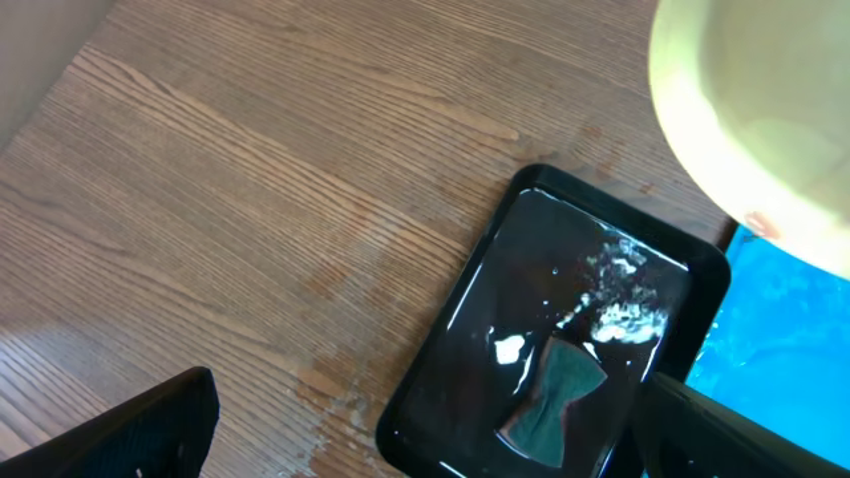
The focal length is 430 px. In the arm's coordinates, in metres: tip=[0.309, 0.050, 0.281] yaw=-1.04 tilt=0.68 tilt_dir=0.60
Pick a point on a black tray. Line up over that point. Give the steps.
Black tray: pixel (533, 292)
Where the gripper would land: (441, 351)
Offset right in the picture ≈ 0.080 m
Offset up in the picture ≈ 0.051 m
Picture right, in the arm's axes = (cos(yaw), sin(yaw)) = (cos(-1.04), sin(-1.04)) = (0.506, -0.862)
Picture up, in the arm's axes = (-sin(yaw), cos(yaw)) = (0.862, 0.506)
Move = offset right * picture right + offset up * picture up = 0.080 * (0.506, -0.862) + 0.051 * (0.862, 0.506) = (0.084, -0.043) m
Target = tip + move = (0.309, 0.050) + (0.084, -0.043) = (0.393, 0.007) m
Distance to move = sqrt(0.084^2 + (-0.043)^2) = 0.094 m
Already lined up (within 0.02 m)? 0.094 >= 0.02, so no
